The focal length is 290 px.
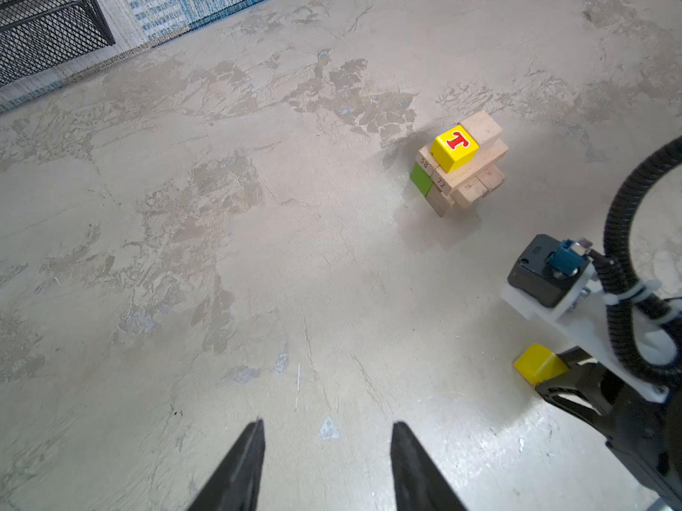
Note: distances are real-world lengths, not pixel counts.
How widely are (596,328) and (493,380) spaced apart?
0.385 feet

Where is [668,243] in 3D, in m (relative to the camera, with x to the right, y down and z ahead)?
(0.349, -0.013, 0.323)

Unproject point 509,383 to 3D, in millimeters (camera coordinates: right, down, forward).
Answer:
(154, 110, 276)

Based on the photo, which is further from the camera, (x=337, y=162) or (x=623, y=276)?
(x=337, y=162)

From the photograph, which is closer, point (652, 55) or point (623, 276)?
point (623, 276)

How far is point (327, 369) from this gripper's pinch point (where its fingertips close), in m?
0.189

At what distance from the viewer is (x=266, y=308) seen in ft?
0.960

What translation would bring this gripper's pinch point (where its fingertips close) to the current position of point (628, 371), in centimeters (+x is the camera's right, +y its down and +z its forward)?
(16.5, 1.2, 7.4)

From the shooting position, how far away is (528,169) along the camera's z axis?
349 millimetres

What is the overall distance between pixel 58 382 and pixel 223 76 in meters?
0.386

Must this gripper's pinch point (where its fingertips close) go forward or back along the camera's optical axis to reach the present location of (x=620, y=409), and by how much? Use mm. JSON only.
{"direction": "forward", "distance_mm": 74}

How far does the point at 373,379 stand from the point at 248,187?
0.240 metres

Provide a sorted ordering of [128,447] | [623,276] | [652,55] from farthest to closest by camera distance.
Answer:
[652,55] → [128,447] → [623,276]

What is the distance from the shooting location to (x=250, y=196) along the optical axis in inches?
13.04

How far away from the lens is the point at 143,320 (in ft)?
0.939

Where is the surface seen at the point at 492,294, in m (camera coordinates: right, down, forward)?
(0.154, 0.037, 0.301)

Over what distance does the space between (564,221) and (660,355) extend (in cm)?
20.0

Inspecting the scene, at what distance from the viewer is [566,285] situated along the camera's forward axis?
180 millimetres

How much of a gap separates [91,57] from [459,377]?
61.9cm

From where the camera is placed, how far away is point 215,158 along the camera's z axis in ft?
1.137

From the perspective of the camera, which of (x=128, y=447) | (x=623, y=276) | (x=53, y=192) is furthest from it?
(x=53, y=192)

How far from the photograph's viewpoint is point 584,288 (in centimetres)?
18.2

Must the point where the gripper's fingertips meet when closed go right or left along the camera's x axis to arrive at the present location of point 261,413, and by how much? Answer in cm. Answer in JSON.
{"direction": "left", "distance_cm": 6.8}

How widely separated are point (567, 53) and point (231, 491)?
0.578m

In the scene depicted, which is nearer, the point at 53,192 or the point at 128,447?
the point at 128,447

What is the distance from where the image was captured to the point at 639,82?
1.291 feet

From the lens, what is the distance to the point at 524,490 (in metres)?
0.252
